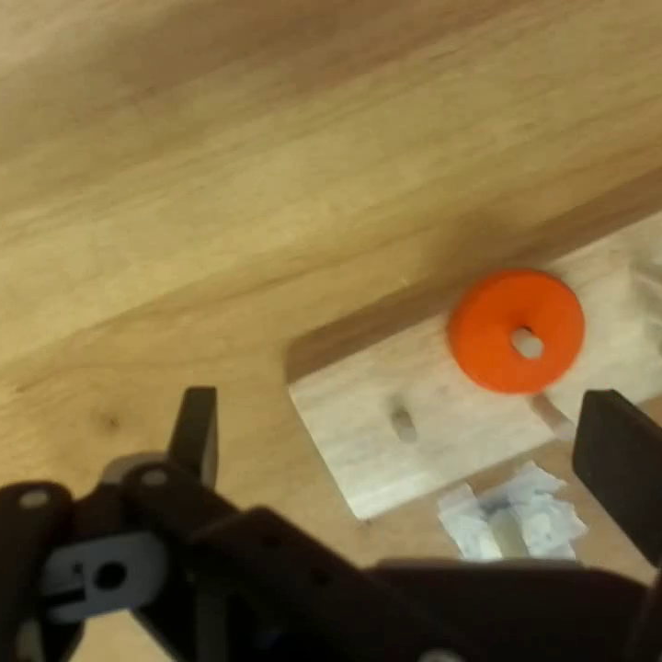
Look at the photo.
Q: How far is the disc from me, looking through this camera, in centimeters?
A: 19.5 cm
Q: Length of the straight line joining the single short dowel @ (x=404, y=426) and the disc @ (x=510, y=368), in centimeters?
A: 3.7 cm
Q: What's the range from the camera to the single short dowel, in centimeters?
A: 20.9 cm
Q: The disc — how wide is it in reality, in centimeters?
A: 3.7 cm
